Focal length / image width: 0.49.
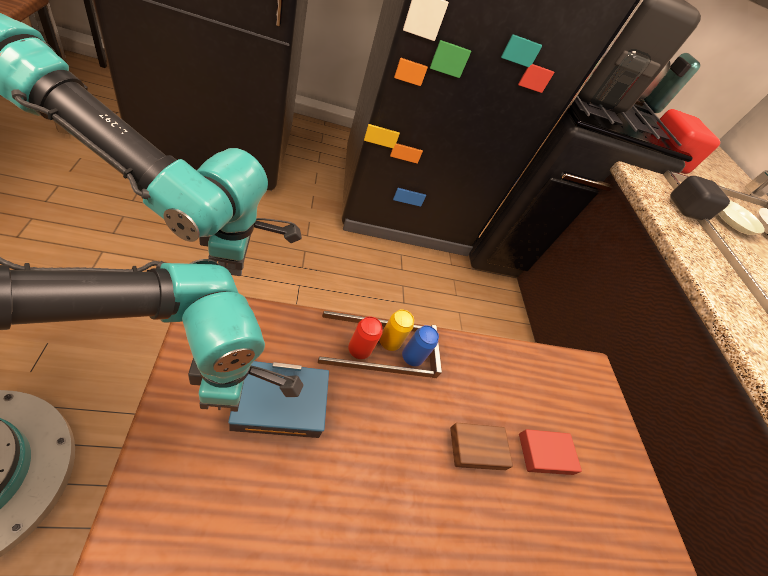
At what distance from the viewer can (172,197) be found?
48.5 cm

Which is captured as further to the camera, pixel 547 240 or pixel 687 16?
pixel 547 240

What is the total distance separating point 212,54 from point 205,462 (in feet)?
5.720

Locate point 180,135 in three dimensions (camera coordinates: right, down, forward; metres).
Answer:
(-1.060, -0.794, 2.034)

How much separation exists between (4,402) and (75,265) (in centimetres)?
63.8

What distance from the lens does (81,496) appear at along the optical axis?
1.255 metres

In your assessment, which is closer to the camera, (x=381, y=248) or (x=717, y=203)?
(x=717, y=203)

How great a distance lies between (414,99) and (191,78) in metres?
1.040

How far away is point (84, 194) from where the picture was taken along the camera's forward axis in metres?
1.953

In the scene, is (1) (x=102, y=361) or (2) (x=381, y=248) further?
(2) (x=381, y=248)

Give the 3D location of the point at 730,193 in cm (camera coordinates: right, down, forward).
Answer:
(175.8, -48.0, 198.1)

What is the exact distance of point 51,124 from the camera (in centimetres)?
216.6

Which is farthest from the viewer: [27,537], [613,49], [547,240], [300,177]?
[300,177]

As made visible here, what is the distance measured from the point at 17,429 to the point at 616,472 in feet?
5.773

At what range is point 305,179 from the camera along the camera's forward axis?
8.278 feet

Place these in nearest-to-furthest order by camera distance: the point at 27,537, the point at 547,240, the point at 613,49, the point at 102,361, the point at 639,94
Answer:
the point at 27,537 → the point at 102,361 → the point at 613,49 → the point at 639,94 → the point at 547,240

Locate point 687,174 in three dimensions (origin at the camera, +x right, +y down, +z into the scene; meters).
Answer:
(1.560, -0.583, 2.006)

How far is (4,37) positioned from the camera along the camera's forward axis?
428mm

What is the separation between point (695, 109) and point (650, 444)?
2.032 meters

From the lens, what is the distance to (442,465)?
86.3 cm

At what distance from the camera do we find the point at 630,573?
33.17 inches

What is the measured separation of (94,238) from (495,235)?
2.033 m

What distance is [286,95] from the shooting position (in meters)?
1.920
